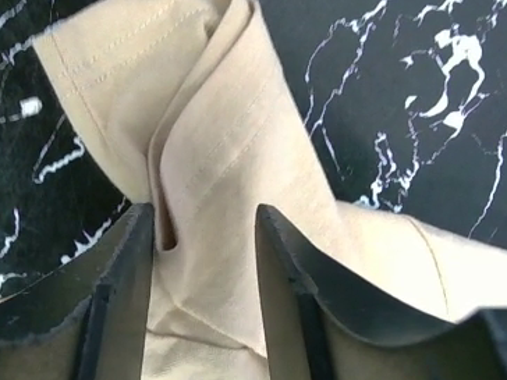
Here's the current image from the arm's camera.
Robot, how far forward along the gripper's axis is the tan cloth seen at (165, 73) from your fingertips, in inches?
1.8 in.

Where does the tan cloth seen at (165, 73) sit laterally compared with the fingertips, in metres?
Left by 0.012 m.

